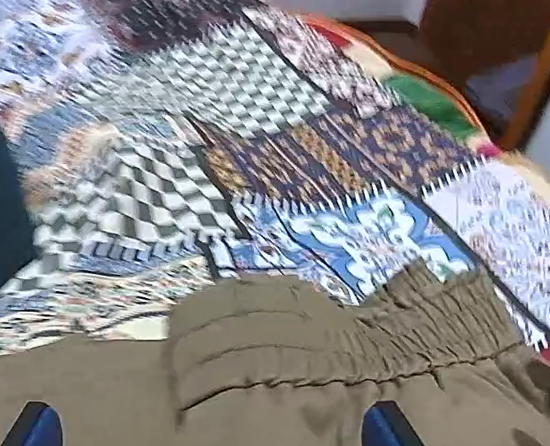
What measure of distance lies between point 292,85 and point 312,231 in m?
0.253

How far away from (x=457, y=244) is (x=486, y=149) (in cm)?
16.6

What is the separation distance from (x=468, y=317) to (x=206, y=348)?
0.131m

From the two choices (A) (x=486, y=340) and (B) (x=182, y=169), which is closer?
(A) (x=486, y=340)

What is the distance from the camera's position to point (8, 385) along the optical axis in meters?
0.174

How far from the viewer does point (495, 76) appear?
171.7cm

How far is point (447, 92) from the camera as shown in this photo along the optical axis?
575mm

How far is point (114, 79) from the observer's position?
558 mm

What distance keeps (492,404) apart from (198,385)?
12.3cm

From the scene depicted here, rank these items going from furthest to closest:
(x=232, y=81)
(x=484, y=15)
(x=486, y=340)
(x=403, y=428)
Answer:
1. (x=484, y=15)
2. (x=232, y=81)
3. (x=486, y=340)
4. (x=403, y=428)

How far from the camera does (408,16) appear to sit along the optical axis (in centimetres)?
233.9

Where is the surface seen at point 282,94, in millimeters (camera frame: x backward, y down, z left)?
(-555, -148, -10)

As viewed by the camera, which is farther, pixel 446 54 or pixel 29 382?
pixel 446 54

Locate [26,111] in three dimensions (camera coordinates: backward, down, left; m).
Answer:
(-0.478, -0.128, 0.263)

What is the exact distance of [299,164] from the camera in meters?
0.476

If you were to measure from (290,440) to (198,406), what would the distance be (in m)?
0.036

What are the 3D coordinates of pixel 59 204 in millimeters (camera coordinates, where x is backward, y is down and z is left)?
(-339, -17, 157)

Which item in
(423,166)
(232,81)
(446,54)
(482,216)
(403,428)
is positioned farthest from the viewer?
(446,54)

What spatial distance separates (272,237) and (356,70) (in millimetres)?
314

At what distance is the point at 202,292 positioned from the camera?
0.664ft

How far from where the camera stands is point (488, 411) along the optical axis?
18.0 cm

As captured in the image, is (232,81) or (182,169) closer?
(182,169)

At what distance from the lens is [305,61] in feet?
1.952
